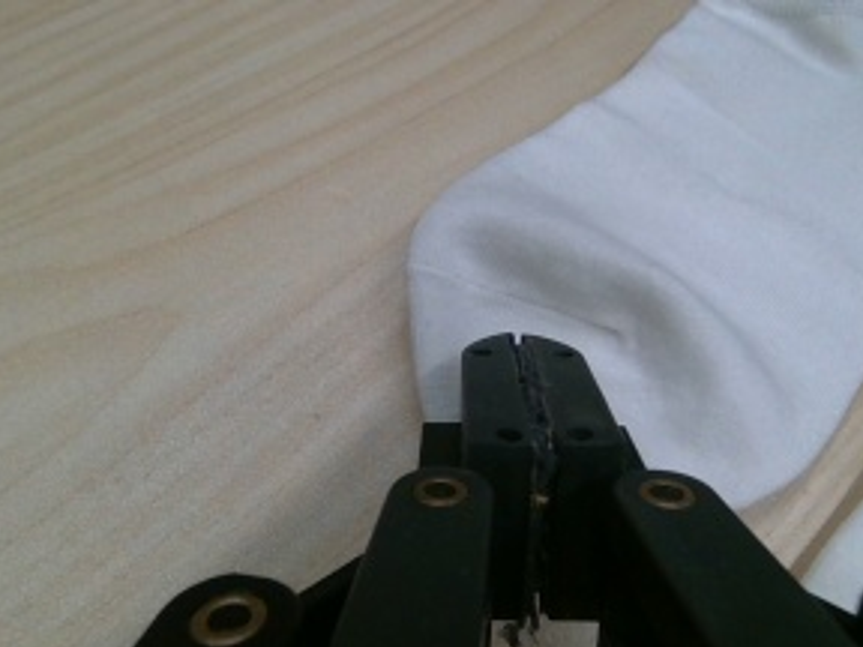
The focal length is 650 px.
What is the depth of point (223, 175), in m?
0.133
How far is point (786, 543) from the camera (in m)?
0.111
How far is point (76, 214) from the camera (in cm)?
12.5
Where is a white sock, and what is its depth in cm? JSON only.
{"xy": [705, 235], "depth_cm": 13.8}
